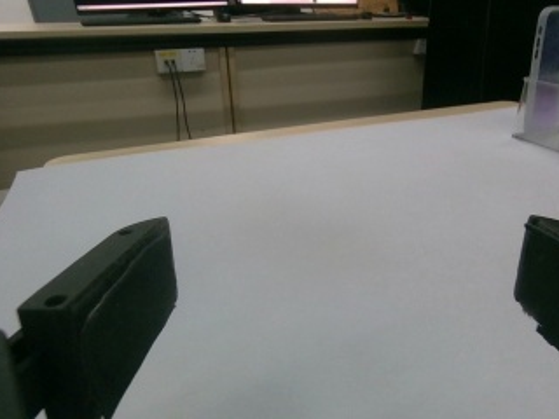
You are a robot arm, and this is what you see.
1. Of the surface at column 338, row 198 and the surface at column 23, row 96, which is a longer way from the camera?
The surface at column 23, row 96
2. please estimate depth for the surface at column 393, row 369
Approximately 7.2 inches
3. What's the depth of the surface at column 299, row 334 in this frame?
Approximately 8.1 inches
